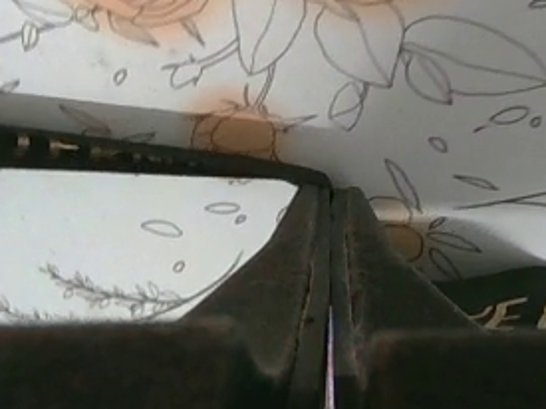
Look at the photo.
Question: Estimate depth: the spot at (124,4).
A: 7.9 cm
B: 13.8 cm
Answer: B

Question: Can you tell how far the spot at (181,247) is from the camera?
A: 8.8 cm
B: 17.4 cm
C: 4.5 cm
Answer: B

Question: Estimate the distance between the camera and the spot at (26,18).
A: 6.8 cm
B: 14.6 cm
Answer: B

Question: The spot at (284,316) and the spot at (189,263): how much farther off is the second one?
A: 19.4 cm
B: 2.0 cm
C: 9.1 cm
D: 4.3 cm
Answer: C

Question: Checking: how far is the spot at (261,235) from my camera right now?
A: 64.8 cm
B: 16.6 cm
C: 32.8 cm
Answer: B

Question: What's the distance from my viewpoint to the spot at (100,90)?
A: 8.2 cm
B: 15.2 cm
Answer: B

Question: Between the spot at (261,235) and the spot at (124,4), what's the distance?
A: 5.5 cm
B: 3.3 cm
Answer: A

